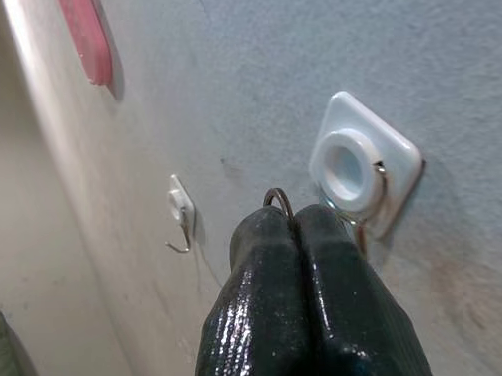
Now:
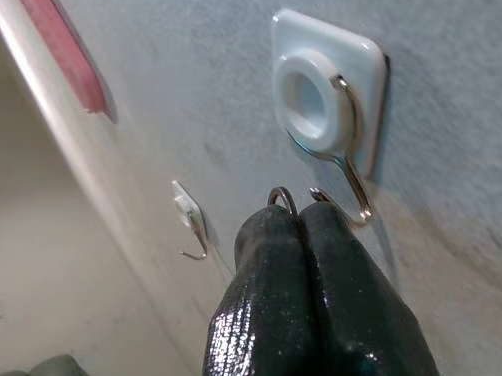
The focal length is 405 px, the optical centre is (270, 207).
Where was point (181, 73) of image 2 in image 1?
[217, 92]
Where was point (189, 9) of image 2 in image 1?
[247, 48]
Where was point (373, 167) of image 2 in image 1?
[386, 234]
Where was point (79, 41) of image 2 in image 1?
[101, 15]
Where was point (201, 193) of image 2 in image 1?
[201, 195]
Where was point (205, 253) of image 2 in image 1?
[188, 247]
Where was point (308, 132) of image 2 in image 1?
[340, 193]
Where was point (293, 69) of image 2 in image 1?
[341, 144]
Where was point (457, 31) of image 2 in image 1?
[484, 167]
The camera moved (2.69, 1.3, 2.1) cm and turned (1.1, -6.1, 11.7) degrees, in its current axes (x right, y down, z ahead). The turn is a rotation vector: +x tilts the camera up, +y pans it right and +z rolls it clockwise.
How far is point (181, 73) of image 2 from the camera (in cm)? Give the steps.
Same point in image 1: (217, 92)
Lens distortion: small
Corrected for the turn = (217, 92) rotated by (-1.1, 6.1, -11.7) degrees = (239, 110)
Disparity in x = 239 - 181 = 58 px
Pixels from centre = 239 - 270 = -31 px
Depth = (focal length * move right - pixels from centre * move ahead) / disparity = (405 * 2.69 - (-31) * 2.1) / 58 = (1089.45 - (-65.1)) / 58 = 1154.55 / 58 = 19.9 cm
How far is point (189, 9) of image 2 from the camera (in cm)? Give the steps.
Same point in image 1: (247, 48)
Lens distortion: small
Corrected for the turn = (247, 48) rotated by (-1.1, 6.1, -11.7) degrees = (259, 61)
Disparity in x = 259 - 189 = 70 px
Pixels from centre = 259 - 270 = -11 px
Depth = (focal length * move right - pixels from centre * move ahead) / disparity = (405 * 2.69 - (-11) * 2.1) / 70 = (1089.45 - (-23.1)) / 70 = 1112.55 / 70 = 15.9 cm
